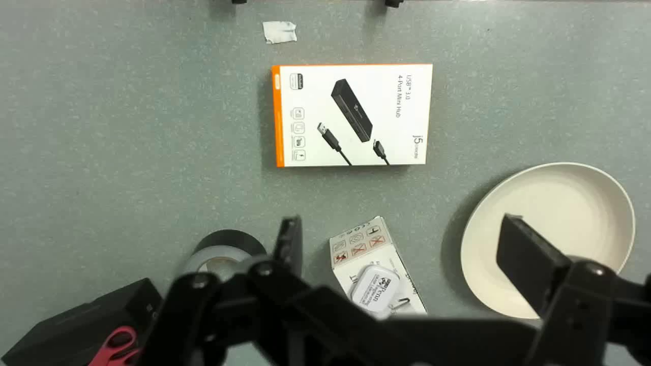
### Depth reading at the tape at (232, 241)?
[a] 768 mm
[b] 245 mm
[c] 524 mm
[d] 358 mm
c

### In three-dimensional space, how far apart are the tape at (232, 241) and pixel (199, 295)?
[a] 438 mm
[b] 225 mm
a

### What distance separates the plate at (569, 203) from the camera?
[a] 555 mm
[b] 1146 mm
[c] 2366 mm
a

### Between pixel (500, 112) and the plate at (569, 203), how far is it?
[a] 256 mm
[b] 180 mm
b

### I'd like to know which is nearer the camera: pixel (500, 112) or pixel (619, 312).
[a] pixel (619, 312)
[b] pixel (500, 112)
a

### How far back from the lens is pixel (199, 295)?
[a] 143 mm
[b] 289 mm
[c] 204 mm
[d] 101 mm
d

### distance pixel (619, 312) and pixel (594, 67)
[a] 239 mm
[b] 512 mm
b

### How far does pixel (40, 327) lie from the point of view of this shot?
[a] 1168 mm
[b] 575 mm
b

